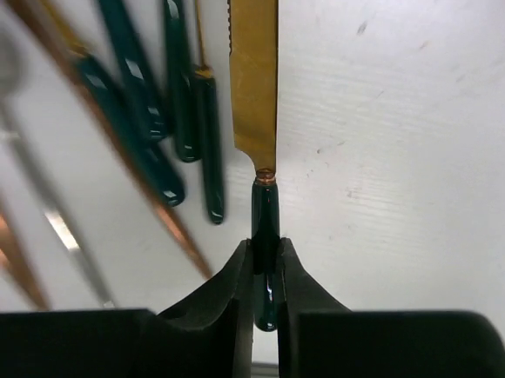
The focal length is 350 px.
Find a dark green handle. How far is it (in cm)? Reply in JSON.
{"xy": [148, 156], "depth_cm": 17.3}
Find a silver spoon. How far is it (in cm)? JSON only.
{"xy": [12, 80], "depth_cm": 15.9}
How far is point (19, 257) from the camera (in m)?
0.20
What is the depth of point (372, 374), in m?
0.03
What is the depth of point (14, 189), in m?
0.18
